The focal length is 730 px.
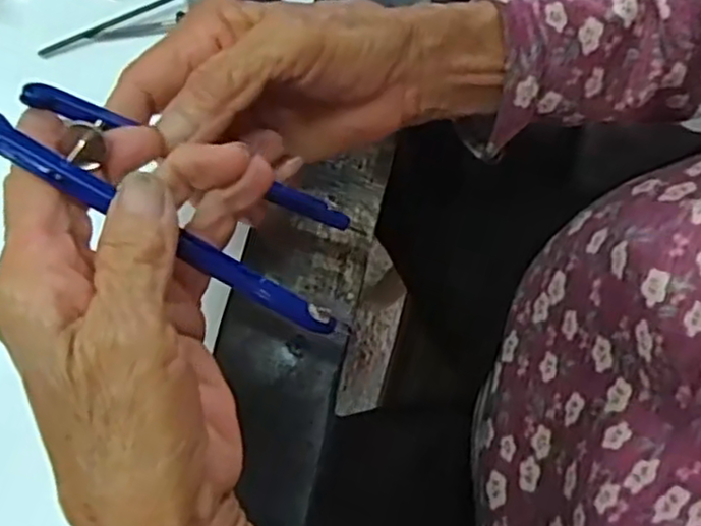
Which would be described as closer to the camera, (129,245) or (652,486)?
(129,245)

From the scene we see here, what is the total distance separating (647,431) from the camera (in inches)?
10.70

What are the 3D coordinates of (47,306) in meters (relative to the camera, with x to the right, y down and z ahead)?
(-0.074, 0.011, 0.168)

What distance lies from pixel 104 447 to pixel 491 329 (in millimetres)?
338

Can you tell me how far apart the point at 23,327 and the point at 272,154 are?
4.81 inches

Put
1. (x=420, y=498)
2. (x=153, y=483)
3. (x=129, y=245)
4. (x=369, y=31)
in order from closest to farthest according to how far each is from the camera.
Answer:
1. (x=153, y=483)
2. (x=129, y=245)
3. (x=369, y=31)
4. (x=420, y=498)

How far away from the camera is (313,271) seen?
31.9 cm

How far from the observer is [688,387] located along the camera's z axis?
26.1 centimetres

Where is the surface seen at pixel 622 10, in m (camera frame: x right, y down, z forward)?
(0.103, -0.098, 0.301)

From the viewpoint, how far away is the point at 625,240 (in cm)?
29.7

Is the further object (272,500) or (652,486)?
(272,500)

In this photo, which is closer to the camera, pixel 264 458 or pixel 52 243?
pixel 52 243

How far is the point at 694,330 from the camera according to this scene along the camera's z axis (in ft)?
0.853

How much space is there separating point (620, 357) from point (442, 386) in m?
0.194

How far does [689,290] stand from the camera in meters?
0.268

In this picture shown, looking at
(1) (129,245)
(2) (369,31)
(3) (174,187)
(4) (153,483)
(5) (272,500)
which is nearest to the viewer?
(4) (153,483)

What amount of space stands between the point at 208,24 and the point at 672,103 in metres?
0.206

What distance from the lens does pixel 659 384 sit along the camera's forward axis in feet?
0.900

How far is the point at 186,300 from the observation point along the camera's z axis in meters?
0.211

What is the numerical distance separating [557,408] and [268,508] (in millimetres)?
125

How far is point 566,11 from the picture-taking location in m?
0.297

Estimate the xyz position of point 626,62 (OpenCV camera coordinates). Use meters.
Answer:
(0.110, -0.081, 0.315)

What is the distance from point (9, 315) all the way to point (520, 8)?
8.63 inches
